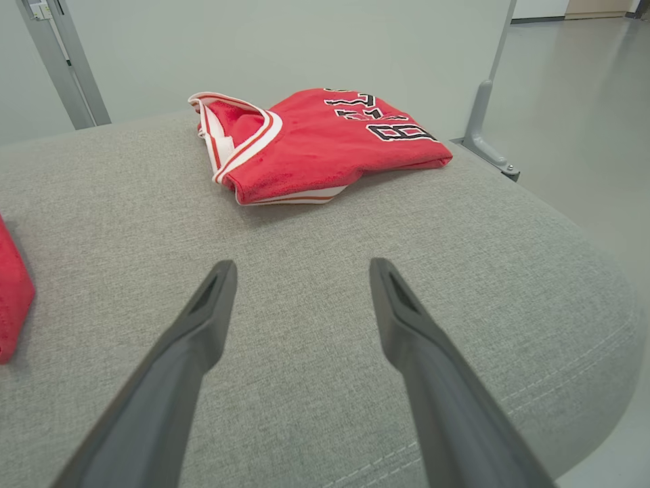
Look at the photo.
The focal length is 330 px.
depth of the point at (544, 242)
Measure in centimeters. Return JSON. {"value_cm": 26.9}
depth of the metal post seen at (477, 112)
Measure in centimeters. Return JSON. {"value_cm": 102.3}
depth of the point at (265, 337)
Measure in centimeters. Return JSON. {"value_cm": 18.9}
depth of the point at (403, 90)
Measure in centimeters. Return JSON. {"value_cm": 86.7}
depth of the point at (124, 95)
Measure in centimeters. Return JSON. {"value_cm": 59.7}
depth of the point at (354, 398)
Measure in centimeters. Return JSON. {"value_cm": 17.1}
